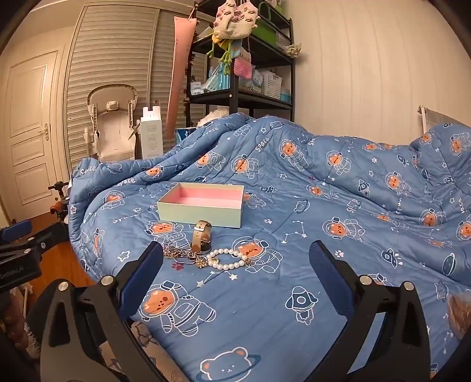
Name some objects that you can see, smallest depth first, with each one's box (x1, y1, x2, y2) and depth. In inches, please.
white pearl bracelet: [206, 248, 252, 271], 11.5 in
brown wrist watch: [191, 220, 211, 254], 12.1 in
green pink open box: [157, 182, 244, 228], 19.8 in
blue quilt: [69, 114, 471, 382], 23.0 in
white box: [139, 106, 163, 159], 32.0 in
pink knitted bag: [234, 47, 252, 80], 33.8 in
black metal shelf: [189, 89, 292, 110], 41.8 in
beige high chair: [87, 84, 138, 162], 45.6 in
black metal shelf: [191, 34, 293, 68], 47.0 in
white plastic basket: [260, 71, 282, 100], 47.8 in

